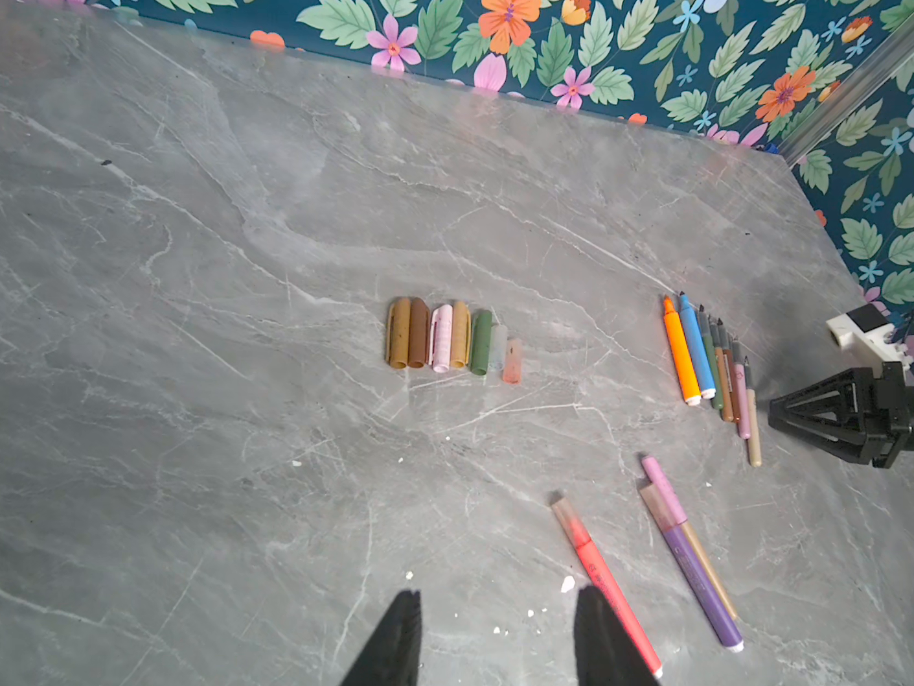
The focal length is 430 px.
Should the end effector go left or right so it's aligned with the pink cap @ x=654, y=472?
Right.
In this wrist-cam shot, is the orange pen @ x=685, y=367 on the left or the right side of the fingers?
Right.
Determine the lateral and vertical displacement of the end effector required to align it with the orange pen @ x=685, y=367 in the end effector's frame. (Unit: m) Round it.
Right by 0.20 m, then down by 0.12 m.
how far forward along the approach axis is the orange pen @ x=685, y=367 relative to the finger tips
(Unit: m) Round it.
0.34 m.
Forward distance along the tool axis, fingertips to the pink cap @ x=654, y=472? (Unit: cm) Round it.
24 cm.
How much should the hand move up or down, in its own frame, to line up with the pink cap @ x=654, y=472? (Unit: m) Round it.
Down by 0.17 m.
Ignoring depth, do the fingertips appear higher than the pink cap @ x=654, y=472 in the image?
No.
